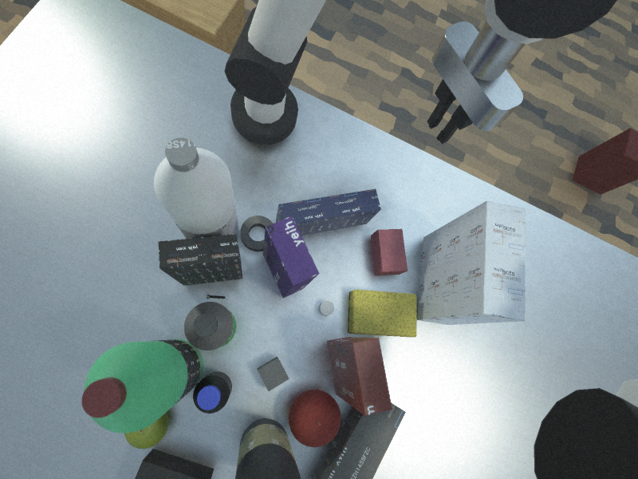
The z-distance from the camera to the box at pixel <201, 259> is 49.4 centimeters.
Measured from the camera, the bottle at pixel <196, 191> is 42.2 centimeters away.
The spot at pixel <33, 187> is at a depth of 65.0 centimeters.
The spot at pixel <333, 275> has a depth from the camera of 69.7 centimeters.
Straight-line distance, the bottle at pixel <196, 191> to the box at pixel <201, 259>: 10.8 centimeters.
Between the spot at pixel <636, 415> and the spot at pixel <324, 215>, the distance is 44.1 centimeters.
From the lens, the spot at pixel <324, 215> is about 62.5 centimeters away.
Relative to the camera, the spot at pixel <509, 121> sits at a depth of 172.0 centimeters.
